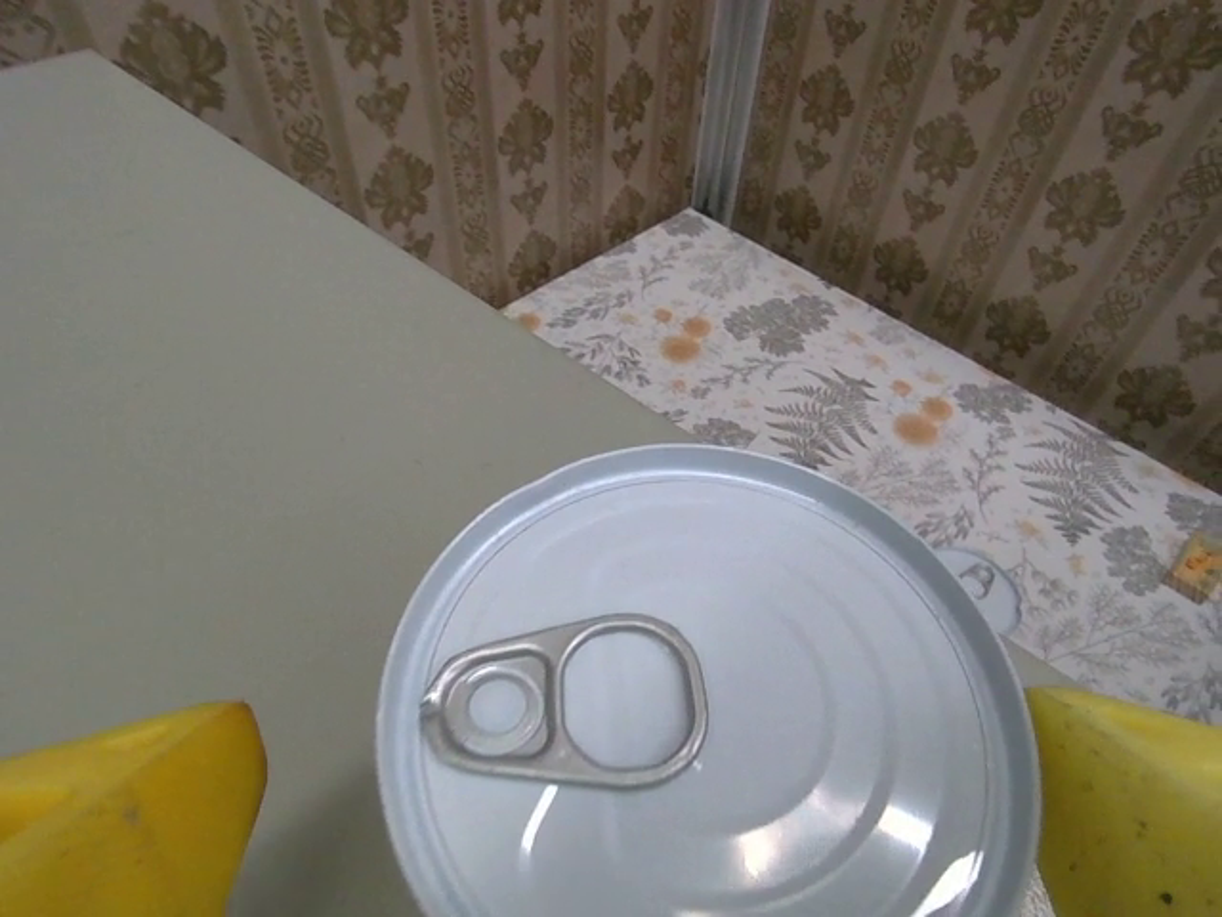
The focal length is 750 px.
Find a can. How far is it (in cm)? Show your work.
Position in the image: (821, 686)
Edge pixels: (382, 681), (1016, 681)
Size in pixels = 1016 − 382 = 634 px
Actual size ≈ 7.5 cm
Depth = focal length × actual size / size in pixels = 750 × 7.5 / 634 = 8.9 cm
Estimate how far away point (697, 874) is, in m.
0.080
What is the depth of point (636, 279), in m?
0.829
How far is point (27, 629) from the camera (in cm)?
15.3
